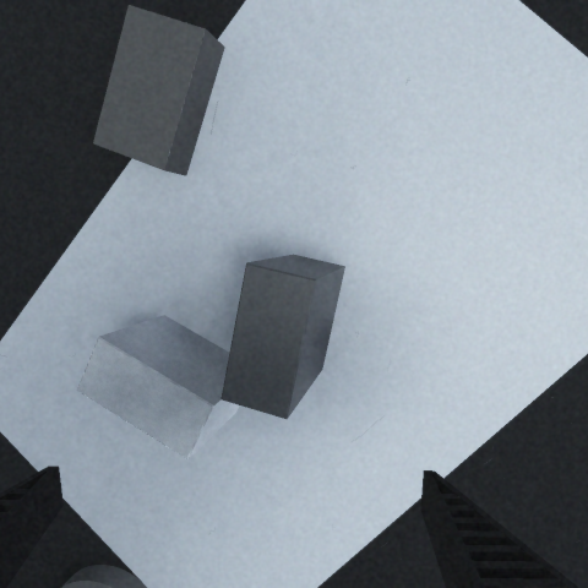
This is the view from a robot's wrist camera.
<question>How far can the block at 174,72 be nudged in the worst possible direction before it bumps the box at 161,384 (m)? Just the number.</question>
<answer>0.092</answer>
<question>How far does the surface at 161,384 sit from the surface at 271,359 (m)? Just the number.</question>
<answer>0.070</answer>
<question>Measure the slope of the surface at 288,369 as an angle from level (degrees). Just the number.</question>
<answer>1</answer>
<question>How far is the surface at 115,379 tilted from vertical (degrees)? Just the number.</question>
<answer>90</answer>
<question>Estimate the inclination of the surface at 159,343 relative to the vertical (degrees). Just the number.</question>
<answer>0</answer>
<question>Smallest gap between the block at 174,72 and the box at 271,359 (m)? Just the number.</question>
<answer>0.086</answer>
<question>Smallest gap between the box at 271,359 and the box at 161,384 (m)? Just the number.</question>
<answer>0.014</answer>
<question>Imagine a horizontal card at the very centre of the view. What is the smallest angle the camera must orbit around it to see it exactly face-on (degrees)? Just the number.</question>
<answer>16</answer>
